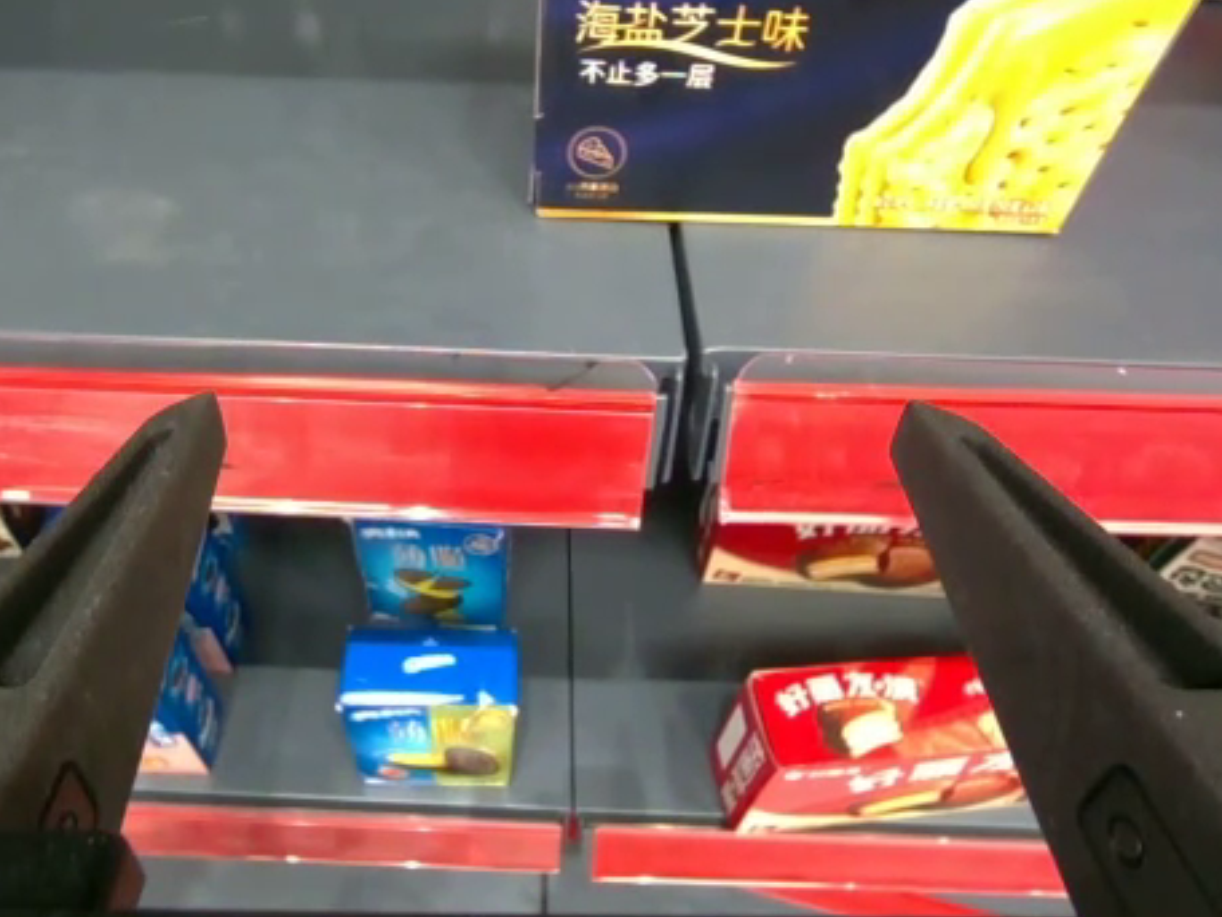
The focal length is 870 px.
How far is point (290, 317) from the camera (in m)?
0.241
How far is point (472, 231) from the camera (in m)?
0.266
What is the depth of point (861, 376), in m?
0.232
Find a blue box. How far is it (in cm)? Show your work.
Pixel: (427, 679)
Endpoints: (338, 704), (515, 708)
Apparent span = √((515 - 338)² + (708 - 704)²) = 177 px
True span ≈ 9.6 cm
Distance = focal length · true span / apparent span = 870 · 9.6 / 177 = 47.2 cm
